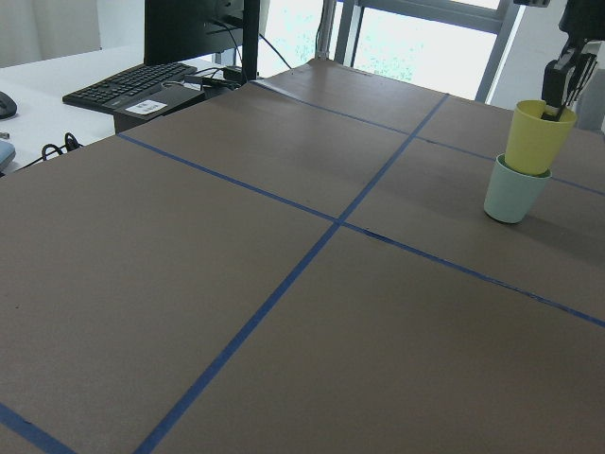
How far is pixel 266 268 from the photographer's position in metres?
0.490

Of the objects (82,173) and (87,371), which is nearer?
(87,371)

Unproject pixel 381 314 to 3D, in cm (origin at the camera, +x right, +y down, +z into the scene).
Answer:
(8.2, 8.9, 45.6)

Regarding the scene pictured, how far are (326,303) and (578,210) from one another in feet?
1.690

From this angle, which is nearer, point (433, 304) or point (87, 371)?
point (87, 371)

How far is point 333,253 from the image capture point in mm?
531

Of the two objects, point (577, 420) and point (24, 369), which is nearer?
point (24, 369)

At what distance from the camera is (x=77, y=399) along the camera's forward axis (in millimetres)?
332

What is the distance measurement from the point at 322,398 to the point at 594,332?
12.88 inches

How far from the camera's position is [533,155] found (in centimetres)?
59.3

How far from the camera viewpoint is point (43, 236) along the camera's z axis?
0.479 metres

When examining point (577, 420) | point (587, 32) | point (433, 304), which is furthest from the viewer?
point (587, 32)

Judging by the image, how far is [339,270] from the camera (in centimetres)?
50.6

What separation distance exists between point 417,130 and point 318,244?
496 millimetres

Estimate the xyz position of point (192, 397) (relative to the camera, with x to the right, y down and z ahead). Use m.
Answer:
(-0.087, 0.134, 0.347)

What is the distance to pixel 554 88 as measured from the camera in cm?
55.8

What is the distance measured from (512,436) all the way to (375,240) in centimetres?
26.9

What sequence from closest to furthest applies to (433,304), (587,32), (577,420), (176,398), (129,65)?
1. (176,398)
2. (577,420)
3. (433,304)
4. (587,32)
5. (129,65)

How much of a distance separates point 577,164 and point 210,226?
0.770m

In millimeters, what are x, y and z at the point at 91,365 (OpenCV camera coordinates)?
(-173, 112, 358)

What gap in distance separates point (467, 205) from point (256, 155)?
0.343m

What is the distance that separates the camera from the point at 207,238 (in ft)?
1.700

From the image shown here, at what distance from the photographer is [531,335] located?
0.464m
